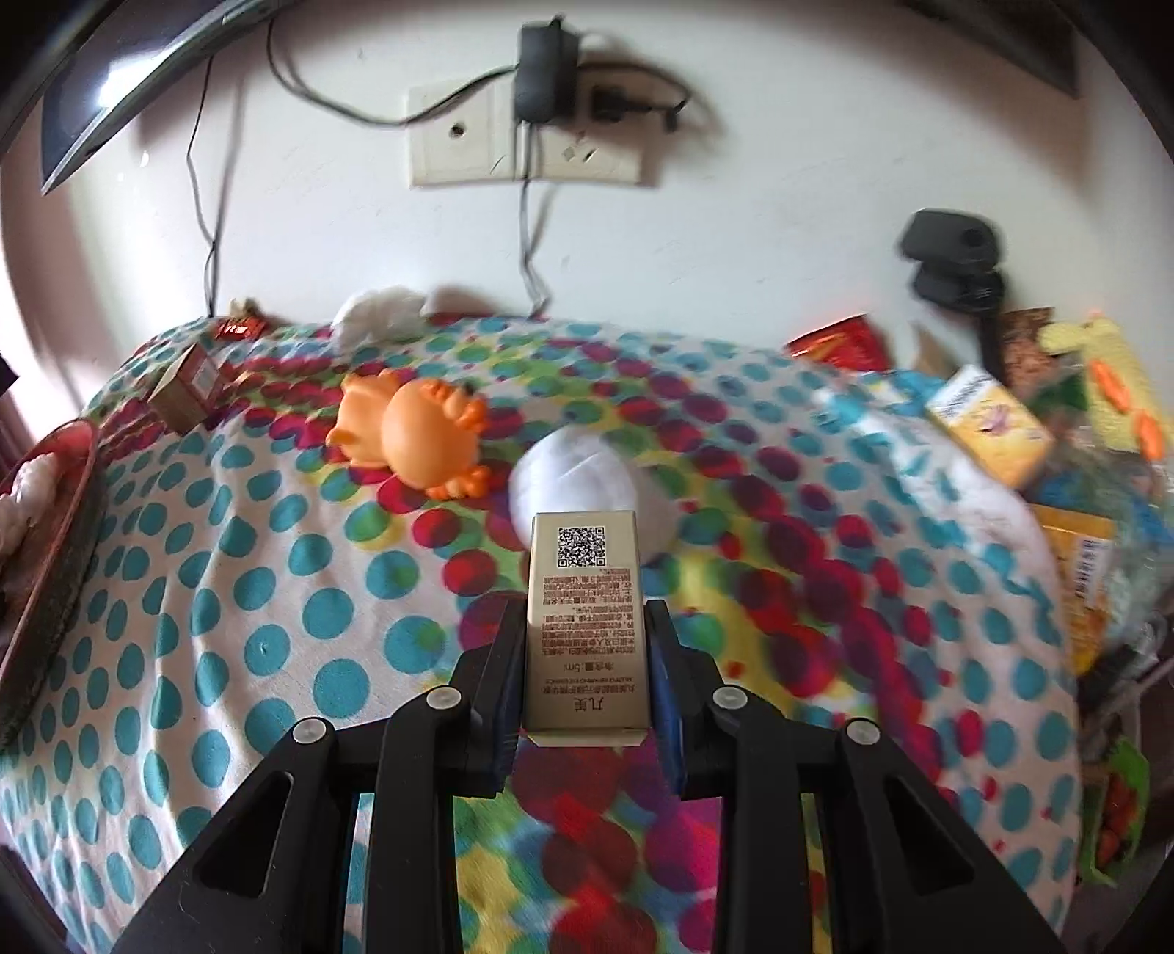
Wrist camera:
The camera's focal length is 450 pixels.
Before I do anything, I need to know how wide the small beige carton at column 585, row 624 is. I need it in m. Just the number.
0.028
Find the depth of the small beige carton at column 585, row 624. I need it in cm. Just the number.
10.4
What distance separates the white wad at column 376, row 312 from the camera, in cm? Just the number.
29.6
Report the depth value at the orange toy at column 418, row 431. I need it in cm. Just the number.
18.3
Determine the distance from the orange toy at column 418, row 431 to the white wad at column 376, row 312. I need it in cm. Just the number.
18.2
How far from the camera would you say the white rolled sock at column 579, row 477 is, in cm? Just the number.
16.0
